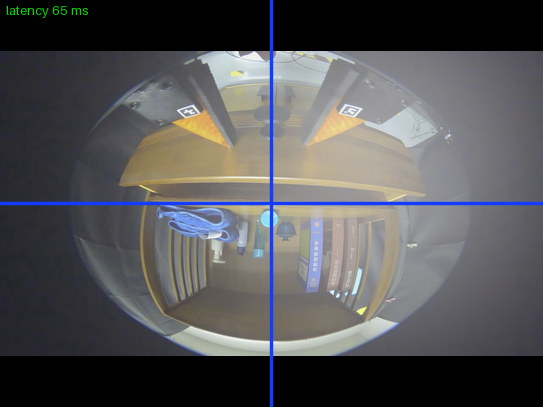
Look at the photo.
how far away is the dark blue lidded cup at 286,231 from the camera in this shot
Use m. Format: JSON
{"estimate_m": 0.424}
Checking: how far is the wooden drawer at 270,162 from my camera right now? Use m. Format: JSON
{"estimate_m": 0.125}
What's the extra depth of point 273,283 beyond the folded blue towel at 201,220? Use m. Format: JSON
{"estimate_m": 0.223}
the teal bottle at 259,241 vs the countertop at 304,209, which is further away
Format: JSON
{"estimate": "teal bottle"}
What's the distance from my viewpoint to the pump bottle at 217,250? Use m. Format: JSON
{"estimate_m": 0.424}
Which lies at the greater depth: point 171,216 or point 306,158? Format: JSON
{"estimate": "point 171,216"}
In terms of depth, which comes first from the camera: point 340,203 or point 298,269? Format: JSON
{"estimate": "point 340,203"}
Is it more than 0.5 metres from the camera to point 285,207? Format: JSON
{"estimate": false}
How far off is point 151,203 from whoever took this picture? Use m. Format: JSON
{"estimate_m": 0.223}
